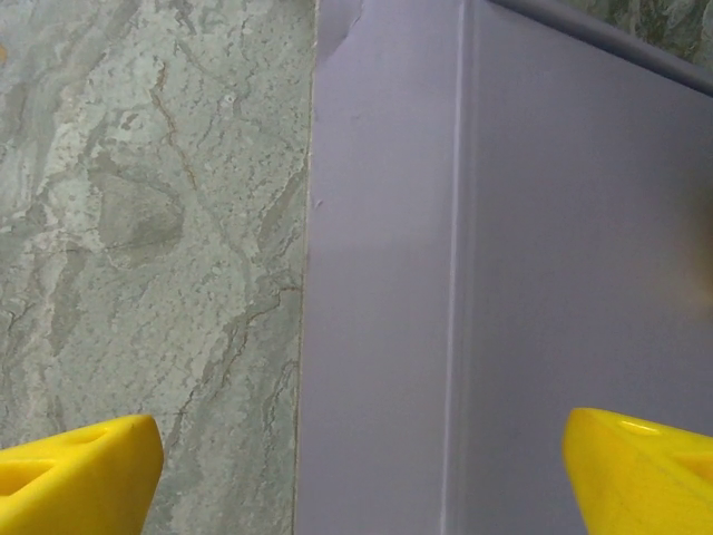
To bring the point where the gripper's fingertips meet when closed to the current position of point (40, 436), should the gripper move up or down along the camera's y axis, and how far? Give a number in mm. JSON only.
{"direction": "down", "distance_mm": 22}

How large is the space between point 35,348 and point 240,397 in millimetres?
71

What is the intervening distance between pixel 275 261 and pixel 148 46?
0.295ft

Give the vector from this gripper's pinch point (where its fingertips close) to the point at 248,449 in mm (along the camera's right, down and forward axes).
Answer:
(-43, 34, 72)

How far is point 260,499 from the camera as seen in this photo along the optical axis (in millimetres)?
166

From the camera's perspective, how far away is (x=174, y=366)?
0.518 feet

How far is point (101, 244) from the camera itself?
15.2cm

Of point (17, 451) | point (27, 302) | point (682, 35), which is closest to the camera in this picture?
point (17, 451)

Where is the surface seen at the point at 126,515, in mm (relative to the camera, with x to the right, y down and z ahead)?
(-44, 47, 82)

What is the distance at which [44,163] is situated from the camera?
147 millimetres

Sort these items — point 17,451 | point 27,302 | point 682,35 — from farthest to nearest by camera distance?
point 682,35
point 27,302
point 17,451

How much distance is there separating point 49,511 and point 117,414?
0.100m

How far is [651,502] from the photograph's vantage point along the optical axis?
2.68 inches

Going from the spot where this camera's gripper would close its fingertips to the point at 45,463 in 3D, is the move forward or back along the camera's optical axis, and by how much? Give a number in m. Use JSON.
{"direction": "back", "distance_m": 0.022}

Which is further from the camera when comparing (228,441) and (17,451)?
(228,441)

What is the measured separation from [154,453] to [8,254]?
10.0cm

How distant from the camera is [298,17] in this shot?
170 mm

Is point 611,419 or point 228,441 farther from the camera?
point 228,441

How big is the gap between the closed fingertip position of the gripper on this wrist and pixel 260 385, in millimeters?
83

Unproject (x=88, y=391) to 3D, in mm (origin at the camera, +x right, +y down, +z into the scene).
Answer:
(-94, 43, 151)

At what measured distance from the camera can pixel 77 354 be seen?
0.491ft

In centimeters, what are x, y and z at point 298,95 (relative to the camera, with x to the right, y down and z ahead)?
(-2.3, -6.8, 17.0)

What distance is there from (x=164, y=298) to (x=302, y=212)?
6.0cm

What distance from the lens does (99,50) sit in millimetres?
152

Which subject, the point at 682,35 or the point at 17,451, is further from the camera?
the point at 682,35

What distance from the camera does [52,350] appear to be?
5.82 inches

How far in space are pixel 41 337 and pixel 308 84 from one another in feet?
0.435
